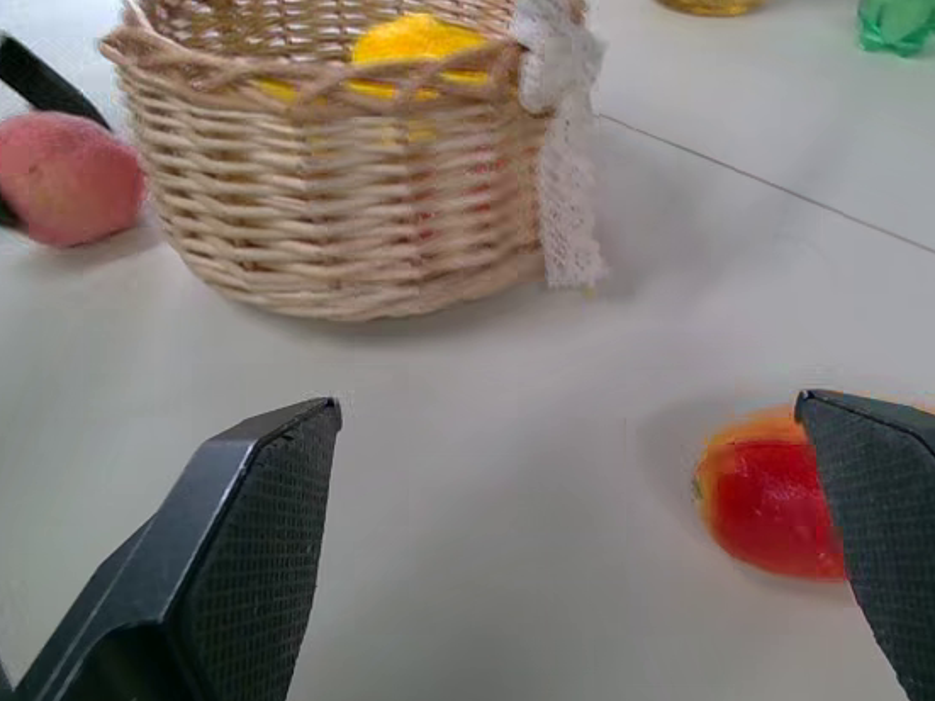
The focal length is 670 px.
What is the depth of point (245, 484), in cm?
6.9
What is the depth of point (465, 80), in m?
0.216
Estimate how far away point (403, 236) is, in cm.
23.7
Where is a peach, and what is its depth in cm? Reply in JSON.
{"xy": [67, 177], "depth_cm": 28.9}
